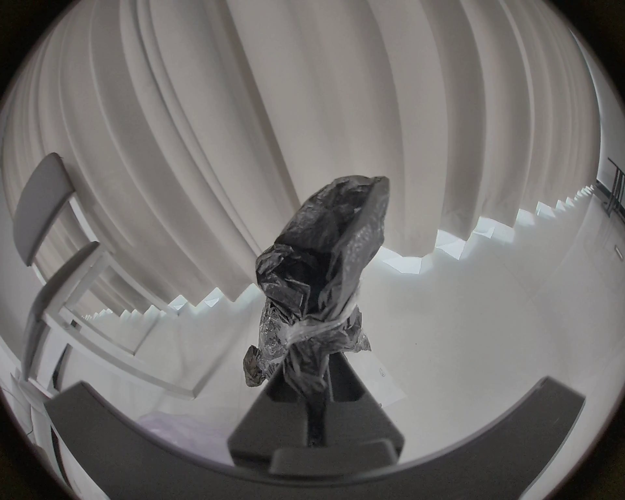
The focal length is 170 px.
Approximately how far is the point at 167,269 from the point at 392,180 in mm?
706

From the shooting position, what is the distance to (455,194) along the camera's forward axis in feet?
1.122

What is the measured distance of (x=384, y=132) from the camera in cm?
27.7

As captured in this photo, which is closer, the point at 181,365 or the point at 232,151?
the point at 232,151

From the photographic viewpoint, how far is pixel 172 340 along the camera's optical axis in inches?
18.88

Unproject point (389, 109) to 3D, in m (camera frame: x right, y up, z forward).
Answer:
(0.143, 0.261, 0.239)

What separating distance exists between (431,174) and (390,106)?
15.5 cm

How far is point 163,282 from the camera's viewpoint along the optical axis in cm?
56.4

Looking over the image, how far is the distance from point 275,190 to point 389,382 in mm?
453

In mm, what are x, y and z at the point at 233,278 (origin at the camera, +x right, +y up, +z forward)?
(-246, -86, 497)

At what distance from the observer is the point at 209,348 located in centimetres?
42.7

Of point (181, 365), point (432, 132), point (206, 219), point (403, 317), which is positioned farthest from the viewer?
point (181, 365)

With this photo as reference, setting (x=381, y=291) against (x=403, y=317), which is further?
(x=381, y=291)

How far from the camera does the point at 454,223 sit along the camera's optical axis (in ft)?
1.292

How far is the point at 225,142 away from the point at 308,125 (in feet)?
0.465

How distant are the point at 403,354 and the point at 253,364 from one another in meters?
0.335

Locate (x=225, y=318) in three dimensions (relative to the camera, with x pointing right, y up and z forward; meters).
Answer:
(-0.292, -0.226, 0.505)

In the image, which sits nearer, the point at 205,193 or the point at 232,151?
the point at 232,151

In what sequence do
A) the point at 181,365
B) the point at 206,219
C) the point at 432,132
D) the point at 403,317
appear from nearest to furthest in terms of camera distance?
the point at 432,132, the point at 206,219, the point at 403,317, the point at 181,365

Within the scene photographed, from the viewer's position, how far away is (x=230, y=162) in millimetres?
251

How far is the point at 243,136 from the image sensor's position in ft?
0.811

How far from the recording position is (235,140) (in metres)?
0.238

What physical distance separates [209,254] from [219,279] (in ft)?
0.279
